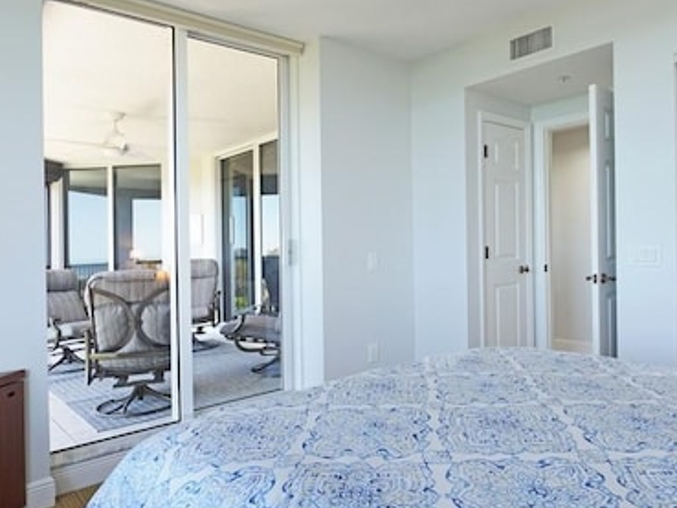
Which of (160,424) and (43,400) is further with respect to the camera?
(160,424)

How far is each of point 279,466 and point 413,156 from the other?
340cm

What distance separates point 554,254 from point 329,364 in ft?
10.3

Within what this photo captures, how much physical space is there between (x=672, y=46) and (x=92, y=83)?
3634 mm

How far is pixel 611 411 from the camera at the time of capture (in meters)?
1.26

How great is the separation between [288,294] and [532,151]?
236 centimetres

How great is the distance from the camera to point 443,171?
3.90 metres

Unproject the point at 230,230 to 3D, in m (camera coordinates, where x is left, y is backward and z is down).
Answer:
(0.80, -4.06, -0.18)

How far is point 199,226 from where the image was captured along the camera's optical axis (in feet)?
12.2

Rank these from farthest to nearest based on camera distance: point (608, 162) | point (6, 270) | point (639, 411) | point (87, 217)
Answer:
point (87, 217), point (608, 162), point (6, 270), point (639, 411)

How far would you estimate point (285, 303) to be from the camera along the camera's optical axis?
3787 mm

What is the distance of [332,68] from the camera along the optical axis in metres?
3.68

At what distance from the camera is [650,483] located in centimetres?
89

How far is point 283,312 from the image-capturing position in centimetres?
378

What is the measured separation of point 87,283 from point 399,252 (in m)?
2.13

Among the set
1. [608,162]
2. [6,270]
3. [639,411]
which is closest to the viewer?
[639,411]

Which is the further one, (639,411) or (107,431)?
(107,431)

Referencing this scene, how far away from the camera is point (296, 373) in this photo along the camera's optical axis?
3.76m

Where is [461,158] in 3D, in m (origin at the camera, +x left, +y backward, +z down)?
(-0.90, -3.79, -0.69)

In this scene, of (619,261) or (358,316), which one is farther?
(358,316)

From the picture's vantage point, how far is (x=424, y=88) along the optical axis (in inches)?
160

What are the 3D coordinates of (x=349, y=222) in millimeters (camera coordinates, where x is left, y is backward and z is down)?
(-90, -3732, -217)

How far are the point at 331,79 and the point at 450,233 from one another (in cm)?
138
